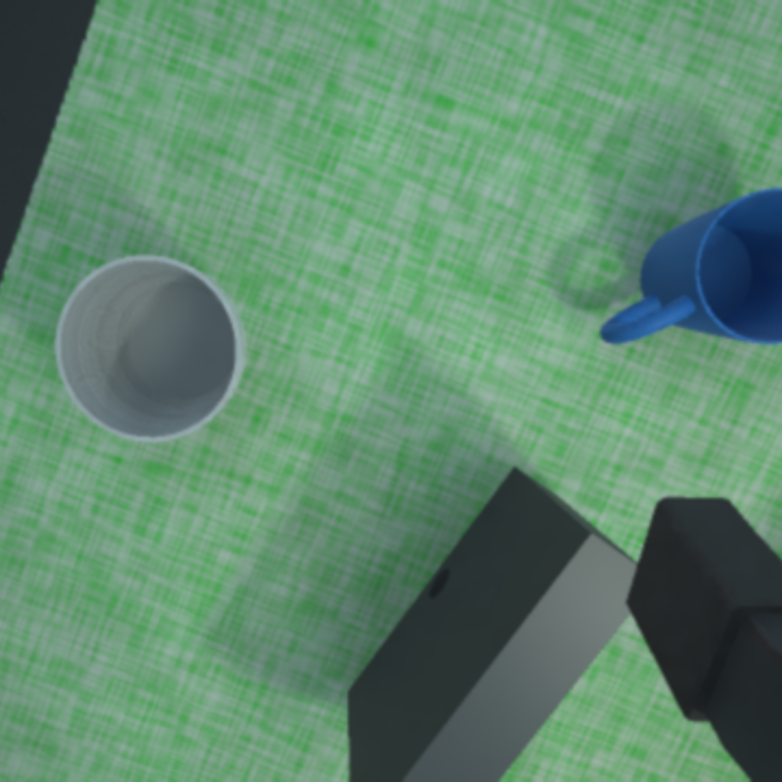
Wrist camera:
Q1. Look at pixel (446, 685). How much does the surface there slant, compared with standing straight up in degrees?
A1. Roughly 0 deg.

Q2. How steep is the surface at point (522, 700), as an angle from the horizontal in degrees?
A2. Roughly 0 deg.

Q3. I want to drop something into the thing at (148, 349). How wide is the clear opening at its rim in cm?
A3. Roughly 8.6 cm.

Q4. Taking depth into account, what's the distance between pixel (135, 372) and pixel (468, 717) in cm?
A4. Roughly 25.6 cm.

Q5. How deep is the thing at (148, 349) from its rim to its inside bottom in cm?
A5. Roughly 7.2 cm.

